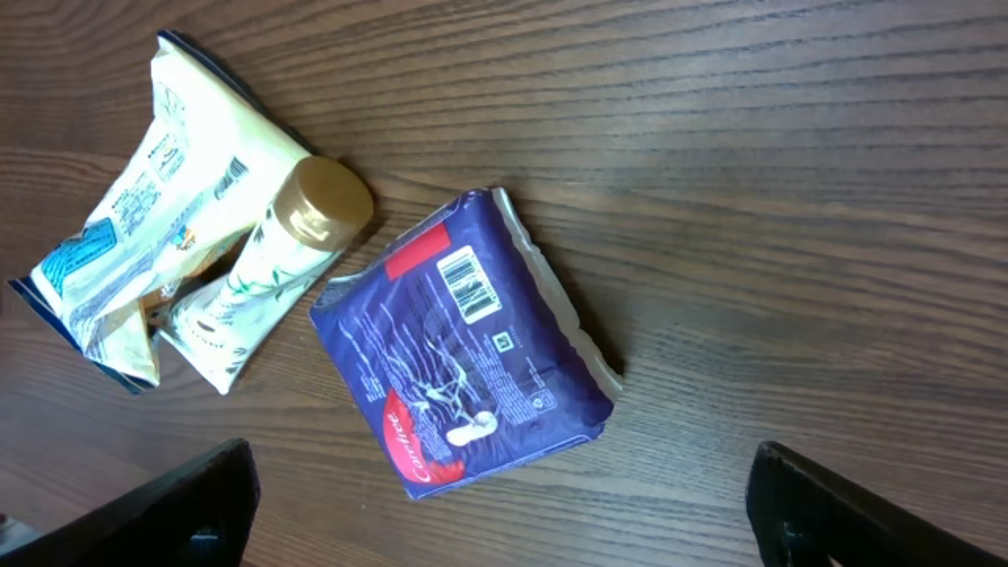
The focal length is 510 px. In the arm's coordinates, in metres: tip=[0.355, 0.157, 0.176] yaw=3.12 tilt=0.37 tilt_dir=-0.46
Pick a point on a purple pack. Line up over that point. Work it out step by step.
Purple pack: at (478, 372)
Going straight down, the gripper lands at: (621, 258)
Error right in the picture ~ -0.056 m
Error up in the picture ~ -0.047 m
Picture right, in the arm's axes = (cos(yaw), sin(yaw)) = (cos(3.12), sin(3.12)) = (-1.000, 0.022)
Picture up, in the arm's axes = (-sin(yaw), cos(yaw)) = (-0.022, -1.000)
Move = error right * picture right + error up * picture up = -0.056 * (-1.000, 0.022) + (-0.047) * (-0.022, -1.000) = (0.057, 0.046) m
Goal = tip + move = (0.355, 0.157) + (0.057, 0.046) = (0.412, 0.203) m
Length of the move = sqrt(0.057**2 + 0.046**2) = 0.073 m
Lined up to begin with (within 0.02 m)? 0.073 >= 0.02, so no
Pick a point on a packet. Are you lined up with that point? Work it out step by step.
Packet: at (191, 194)
Going straight down, the gripper lands at: (621, 258)
Error right in the picture ~ -0.259 m
Error up in the picture ~ 0.024 m
Picture right, in the arm's axes = (cos(yaw), sin(yaw)) = (cos(3.12), sin(3.12)) = (-1.000, 0.022)
Picture up, in the arm's axes = (-sin(yaw), cos(yaw)) = (-0.022, -1.000)
Move = error right * picture right + error up * picture up = -0.259 * (-1.000, 0.022) + 0.024 * (-0.022, -1.000) = (0.258, -0.030) m
Goal = tip + move = (0.355, 0.157) + (0.258, -0.030) = (0.613, 0.127) m
Length of the move = sqrt(0.258**2 + (-0.030)**2) = 0.260 m
Lined up (within 0.02 m)? 0.260 >= 0.02, so no
